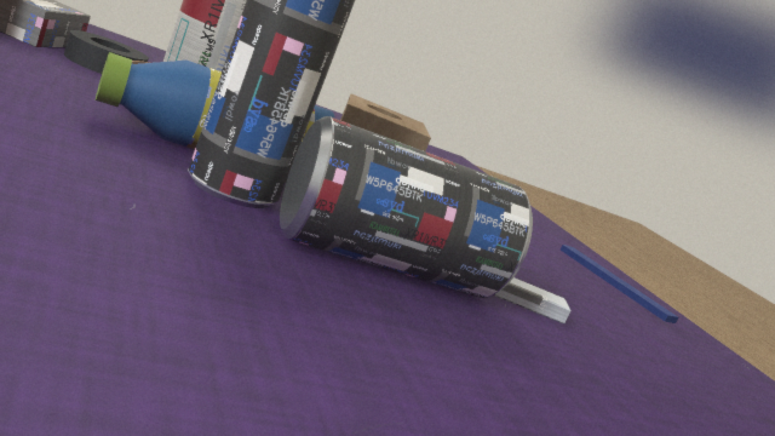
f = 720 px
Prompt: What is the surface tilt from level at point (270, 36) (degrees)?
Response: 90

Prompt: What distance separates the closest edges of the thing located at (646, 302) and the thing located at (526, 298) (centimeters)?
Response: 13.6

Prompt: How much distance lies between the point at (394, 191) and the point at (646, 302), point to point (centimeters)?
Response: 29.0

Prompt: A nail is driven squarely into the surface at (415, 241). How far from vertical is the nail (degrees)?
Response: 80

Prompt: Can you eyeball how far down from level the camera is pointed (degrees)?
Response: 14

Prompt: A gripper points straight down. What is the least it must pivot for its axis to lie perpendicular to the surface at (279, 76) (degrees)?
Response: 90

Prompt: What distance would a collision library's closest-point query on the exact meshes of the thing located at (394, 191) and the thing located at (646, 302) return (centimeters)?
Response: 19.0

